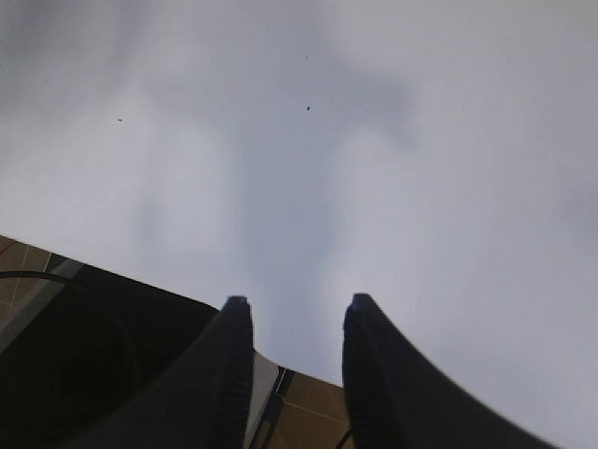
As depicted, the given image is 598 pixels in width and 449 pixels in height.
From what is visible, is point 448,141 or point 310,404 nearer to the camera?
point 448,141

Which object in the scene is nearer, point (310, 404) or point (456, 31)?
point (456, 31)

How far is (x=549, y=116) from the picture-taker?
12.37 inches

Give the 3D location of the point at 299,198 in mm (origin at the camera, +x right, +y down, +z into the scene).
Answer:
(1, -18, 329)

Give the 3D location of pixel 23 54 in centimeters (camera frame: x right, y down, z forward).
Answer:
(-19.2, -11.9, 33.3)

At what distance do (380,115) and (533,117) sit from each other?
0.10 m

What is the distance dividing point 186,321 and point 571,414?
0.30 m

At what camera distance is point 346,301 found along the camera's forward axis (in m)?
0.33

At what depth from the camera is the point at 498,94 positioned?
0.32 meters

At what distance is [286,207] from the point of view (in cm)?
33.0

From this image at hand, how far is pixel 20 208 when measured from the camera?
0.34 metres

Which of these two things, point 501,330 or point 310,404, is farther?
point 310,404

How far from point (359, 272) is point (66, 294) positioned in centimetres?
38.6

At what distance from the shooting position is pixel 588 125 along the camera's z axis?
1.027 ft

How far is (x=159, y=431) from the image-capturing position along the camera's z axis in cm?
6.7

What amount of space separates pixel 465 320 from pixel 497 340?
2.5cm

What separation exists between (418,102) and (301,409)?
834mm

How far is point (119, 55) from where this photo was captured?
0.33 meters

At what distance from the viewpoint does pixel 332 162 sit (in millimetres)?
326

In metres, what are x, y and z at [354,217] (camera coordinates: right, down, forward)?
(0.038, -0.005, 0.328)
